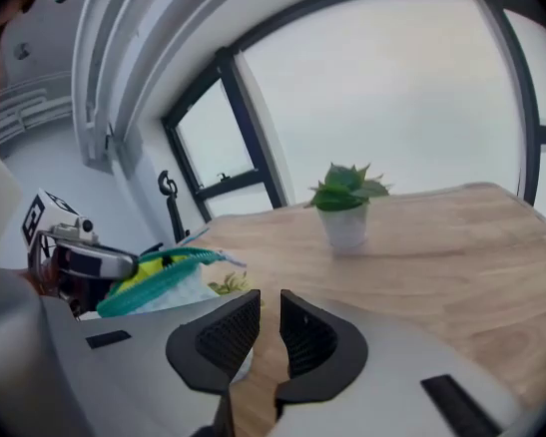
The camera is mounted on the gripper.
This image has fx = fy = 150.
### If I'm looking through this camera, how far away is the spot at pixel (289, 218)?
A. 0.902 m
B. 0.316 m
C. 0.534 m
C

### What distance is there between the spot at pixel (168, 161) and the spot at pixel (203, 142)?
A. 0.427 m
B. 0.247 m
A

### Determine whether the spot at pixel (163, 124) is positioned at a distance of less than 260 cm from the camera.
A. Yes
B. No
A

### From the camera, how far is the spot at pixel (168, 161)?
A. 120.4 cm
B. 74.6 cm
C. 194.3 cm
A

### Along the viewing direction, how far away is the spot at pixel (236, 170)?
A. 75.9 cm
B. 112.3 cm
B

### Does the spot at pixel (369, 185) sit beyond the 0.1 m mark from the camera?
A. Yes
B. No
A

